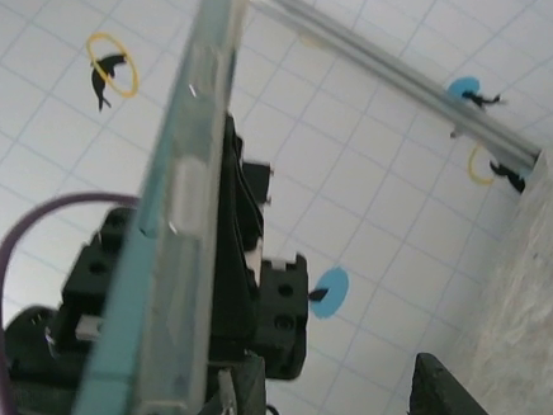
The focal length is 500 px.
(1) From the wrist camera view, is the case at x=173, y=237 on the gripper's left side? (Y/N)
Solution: Y
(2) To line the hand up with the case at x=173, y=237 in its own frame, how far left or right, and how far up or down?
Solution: 3.1cm to the left, then 2.7cm up
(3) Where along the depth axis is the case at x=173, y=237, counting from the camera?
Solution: 9.0cm
